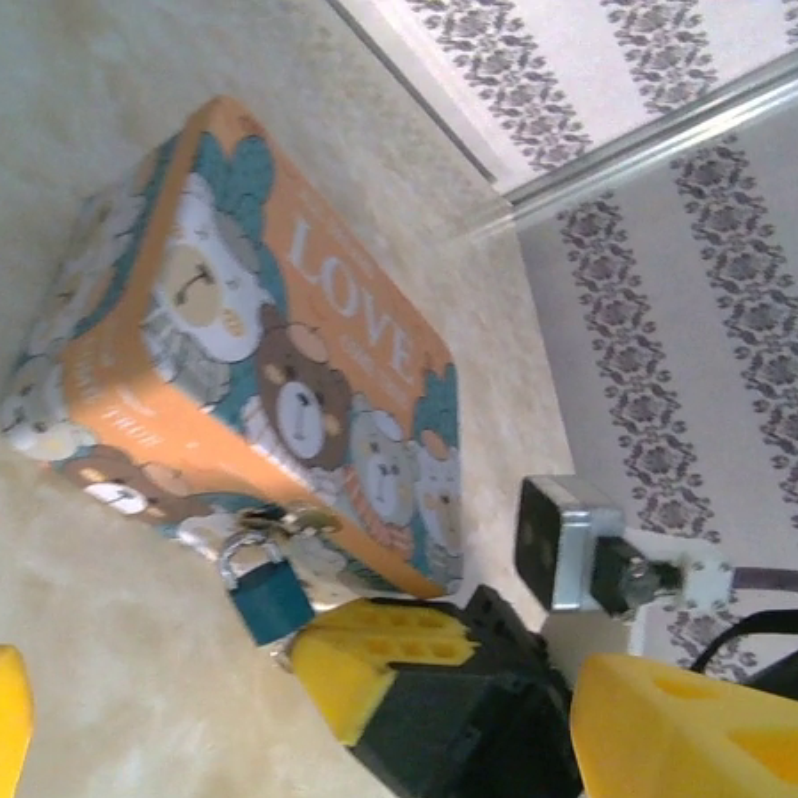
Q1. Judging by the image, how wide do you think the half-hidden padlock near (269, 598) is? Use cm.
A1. 2.3 cm

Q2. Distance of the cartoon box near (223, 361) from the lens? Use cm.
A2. 19.7 cm

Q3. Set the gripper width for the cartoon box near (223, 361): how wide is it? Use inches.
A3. 7.1 in

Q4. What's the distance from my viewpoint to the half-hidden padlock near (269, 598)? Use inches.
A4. 9.4 in

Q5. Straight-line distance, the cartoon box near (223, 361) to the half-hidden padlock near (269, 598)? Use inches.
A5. 3.5 in

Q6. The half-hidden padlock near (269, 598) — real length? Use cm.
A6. 3.9 cm

